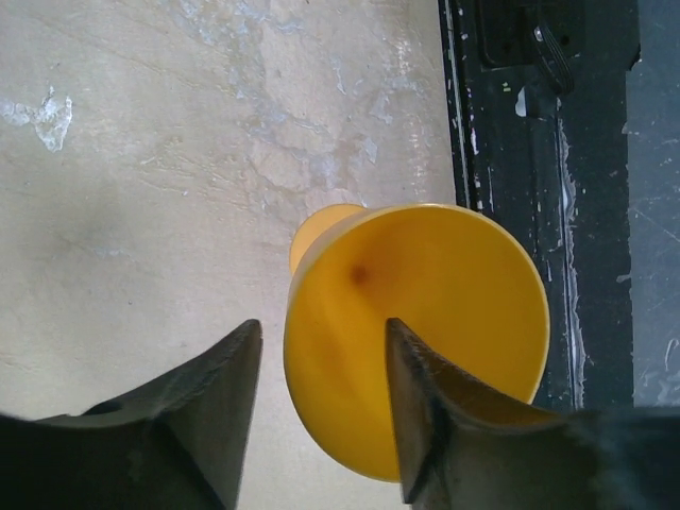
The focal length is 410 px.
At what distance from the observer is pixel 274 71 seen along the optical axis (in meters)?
0.257

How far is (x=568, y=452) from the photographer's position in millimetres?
36

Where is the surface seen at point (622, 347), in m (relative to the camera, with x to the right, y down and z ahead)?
(0.211, 0.068, 0.311)

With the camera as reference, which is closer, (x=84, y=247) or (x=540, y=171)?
(x=84, y=247)

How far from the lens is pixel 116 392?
27.5cm

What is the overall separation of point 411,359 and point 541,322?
0.205 feet

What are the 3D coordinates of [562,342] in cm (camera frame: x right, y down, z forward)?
(16.1, 6.2, 30.4)

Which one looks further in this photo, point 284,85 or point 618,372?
point 618,372

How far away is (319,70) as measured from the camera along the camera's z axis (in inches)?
10.23

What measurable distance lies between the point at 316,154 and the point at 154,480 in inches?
9.04

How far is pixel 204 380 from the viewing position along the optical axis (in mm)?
89

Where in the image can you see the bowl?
(317,228)

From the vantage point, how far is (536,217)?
0.289 metres

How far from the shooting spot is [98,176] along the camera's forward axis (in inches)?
9.94

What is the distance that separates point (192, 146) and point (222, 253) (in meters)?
0.070

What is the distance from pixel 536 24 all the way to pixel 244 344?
0.904ft

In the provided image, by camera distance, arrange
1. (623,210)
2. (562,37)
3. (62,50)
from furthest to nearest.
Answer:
(623,210), (562,37), (62,50)

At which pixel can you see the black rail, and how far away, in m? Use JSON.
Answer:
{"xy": [531, 159], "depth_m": 0.282}

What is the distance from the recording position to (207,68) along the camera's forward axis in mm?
251
